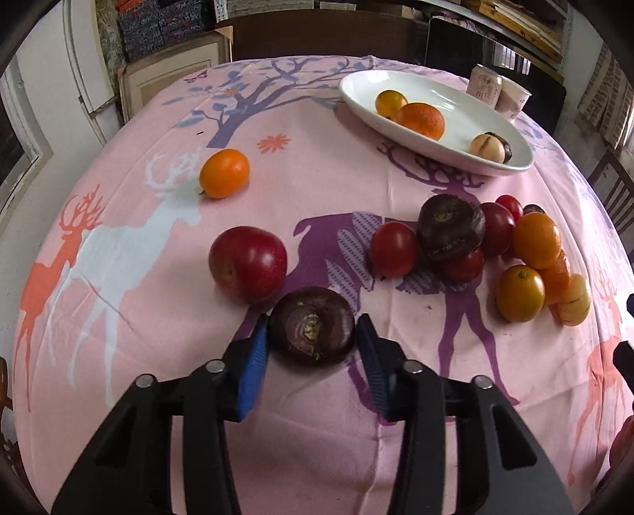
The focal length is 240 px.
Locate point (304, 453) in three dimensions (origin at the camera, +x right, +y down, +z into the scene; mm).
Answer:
(-4, 92, 90)

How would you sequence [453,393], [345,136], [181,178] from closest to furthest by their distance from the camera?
[453,393], [181,178], [345,136]

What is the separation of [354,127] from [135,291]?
9.74 inches

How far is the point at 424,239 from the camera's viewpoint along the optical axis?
0.121 meters

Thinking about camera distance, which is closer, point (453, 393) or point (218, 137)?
point (453, 393)

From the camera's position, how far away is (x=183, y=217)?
0.543 ft

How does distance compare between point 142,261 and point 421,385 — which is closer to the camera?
point 421,385

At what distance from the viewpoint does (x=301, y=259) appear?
0.490ft

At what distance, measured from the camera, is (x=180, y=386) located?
0.230 feet

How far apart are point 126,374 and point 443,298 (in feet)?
0.654

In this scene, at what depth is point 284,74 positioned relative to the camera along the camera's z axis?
34.2 cm

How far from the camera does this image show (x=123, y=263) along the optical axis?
0.142 m

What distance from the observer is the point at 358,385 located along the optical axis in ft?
0.364

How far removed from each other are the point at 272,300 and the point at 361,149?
0.521ft

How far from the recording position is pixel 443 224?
0.376 ft

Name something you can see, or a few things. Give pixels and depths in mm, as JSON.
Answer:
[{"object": "small orange", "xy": [224, 172], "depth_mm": 159}, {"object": "red fruit", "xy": [247, 263], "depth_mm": 110}, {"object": "dark purple round fruit", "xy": [313, 337], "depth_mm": 106}]

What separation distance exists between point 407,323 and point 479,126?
1.064 feet

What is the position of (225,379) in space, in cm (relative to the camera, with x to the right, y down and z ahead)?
(-3.0, 4.1, 7.3)
